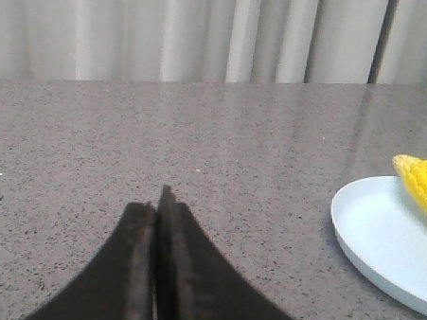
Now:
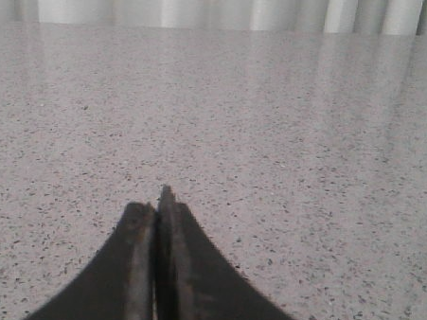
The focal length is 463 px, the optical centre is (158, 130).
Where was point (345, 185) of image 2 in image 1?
hidden
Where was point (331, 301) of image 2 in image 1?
out of view
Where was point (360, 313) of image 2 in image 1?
out of view
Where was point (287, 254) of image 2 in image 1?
out of view
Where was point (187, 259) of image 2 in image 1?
on the gripper
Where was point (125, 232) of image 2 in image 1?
on the gripper
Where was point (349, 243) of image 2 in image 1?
out of view
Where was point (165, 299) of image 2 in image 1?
on the gripper
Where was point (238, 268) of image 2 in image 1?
out of view
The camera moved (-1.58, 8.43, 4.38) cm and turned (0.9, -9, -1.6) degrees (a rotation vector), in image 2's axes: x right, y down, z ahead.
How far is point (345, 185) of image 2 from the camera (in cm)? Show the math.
Match in image 1: hidden, so can't triangulate
Depth: about 29.3 cm
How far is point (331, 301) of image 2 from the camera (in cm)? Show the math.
Match in image 1: out of view, so can't triangulate
Depth: about 20.5 cm
